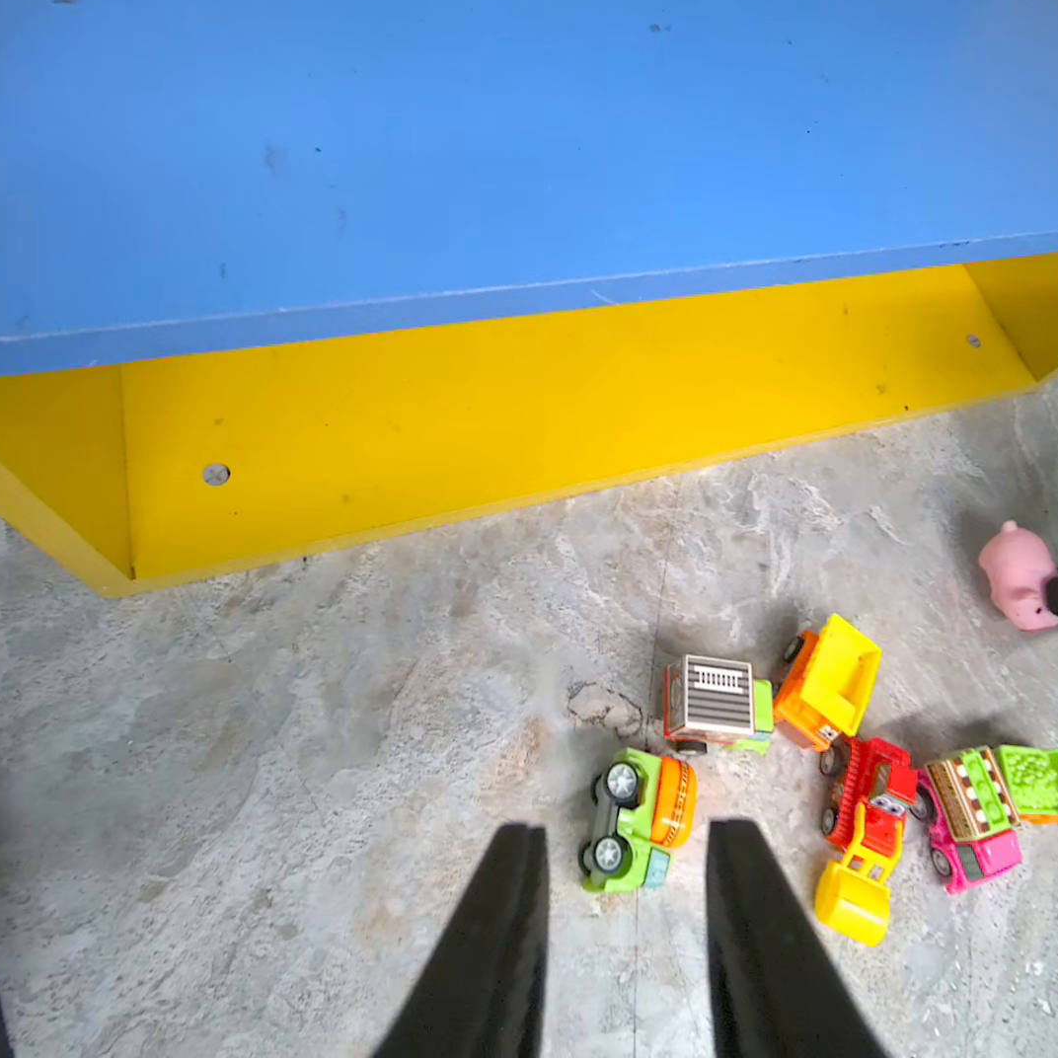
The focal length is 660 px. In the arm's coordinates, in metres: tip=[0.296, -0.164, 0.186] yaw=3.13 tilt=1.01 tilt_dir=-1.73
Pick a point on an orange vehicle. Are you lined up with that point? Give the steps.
Orange vehicle: at (832, 660)
Spot straight below the gripper: (518, 872)
Gap right in the image ~ 0.125 m
Gap up in the image ~ 0.074 m
Image right, in the arm's axes = (cos(yaw), sin(yaw)) = (cos(3.13), sin(3.13)) = (-1.000, 0.012)
Image up, in the arm's axes = (-sin(yaw), cos(yaw)) = (-0.012, -1.000)
Move = gap right * image right + gap up * image up = 0.125 * (-1.000, 0.012) + 0.074 * (-0.012, -1.000) = (-0.126, -0.072) m
Target = tip + move = (0.296, -0.164) + (-0.126, -0.072) = (0.170, -0.236) m
Distance to move = sqrt((-0.126)**2 + (-0.072)**2) = 0.145 m
Lined up (within 0.02 m)? 0.145 >= 0.02, so no
